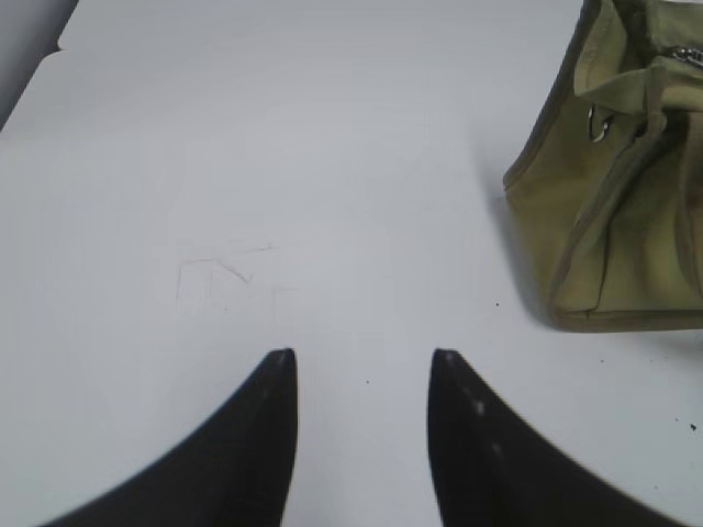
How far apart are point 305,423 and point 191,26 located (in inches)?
22.67

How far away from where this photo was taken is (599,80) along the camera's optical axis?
33.2 centimetres

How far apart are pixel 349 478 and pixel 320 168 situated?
0.29 metres

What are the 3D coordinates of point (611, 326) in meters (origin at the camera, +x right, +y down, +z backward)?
(0.185, 0.057, -0.390)

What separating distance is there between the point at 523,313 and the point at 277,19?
54.3cm

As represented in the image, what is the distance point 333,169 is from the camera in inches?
20.57

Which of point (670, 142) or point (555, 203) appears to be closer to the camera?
point (670, 142)

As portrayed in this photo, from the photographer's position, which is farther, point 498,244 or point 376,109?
point 376,109

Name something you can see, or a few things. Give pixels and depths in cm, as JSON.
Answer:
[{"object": "bag", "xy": [616, 209], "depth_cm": 33.3}]

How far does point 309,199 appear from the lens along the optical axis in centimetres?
49.2

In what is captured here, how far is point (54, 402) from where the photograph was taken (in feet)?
1.15

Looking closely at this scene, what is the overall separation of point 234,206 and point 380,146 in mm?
165

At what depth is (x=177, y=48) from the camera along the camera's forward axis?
0.67 meters

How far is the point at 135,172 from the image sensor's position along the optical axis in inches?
20.04

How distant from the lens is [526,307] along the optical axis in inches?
16.33

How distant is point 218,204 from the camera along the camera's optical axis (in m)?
0.48

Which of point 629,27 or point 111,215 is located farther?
point 111,215

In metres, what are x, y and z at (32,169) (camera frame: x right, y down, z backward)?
(-0.299, -0.073, -0.507)
